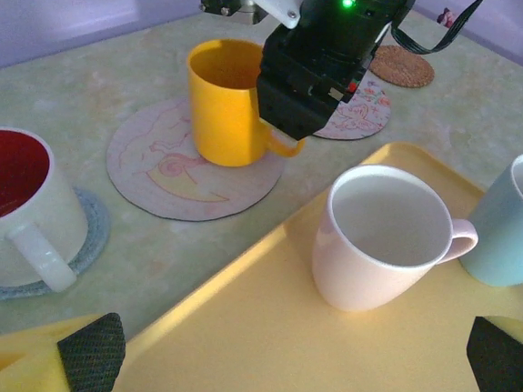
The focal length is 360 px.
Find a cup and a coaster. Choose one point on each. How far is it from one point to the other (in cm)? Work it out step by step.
Cup: at (222, 104), depth ≈ 29.4 cm
Coaster: at (155, 167), depth ≈ 35.1 cm
Difference across the image ≈ 9.1 cm
Depth difference = 35.1 - 29.4 = 5.7 cm
Total distance = √(difference across the image² + depth difference²) = √(9.1² + 5.7²) = 10.7 cm
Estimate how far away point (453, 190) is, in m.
0.390
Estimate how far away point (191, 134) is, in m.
0.387
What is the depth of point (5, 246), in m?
0.212
